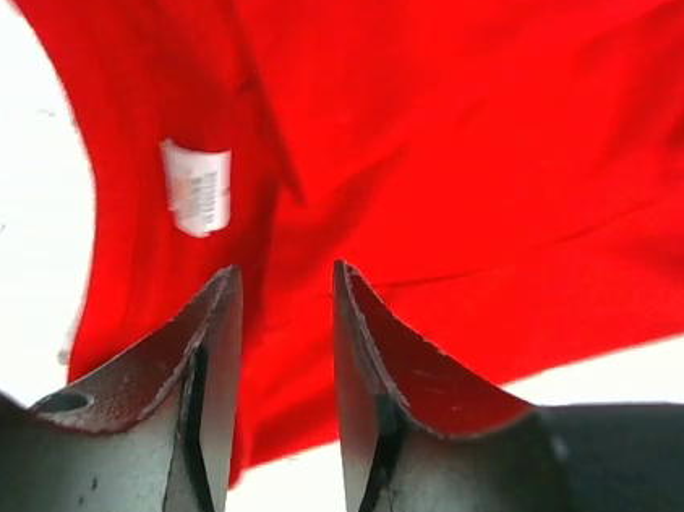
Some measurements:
1. Compared to 0.009 m, is the small white label wider? (yes/no)
yes
2. What's the camera's distance to the red cloth in m?
I'd estimate 0.206 m.
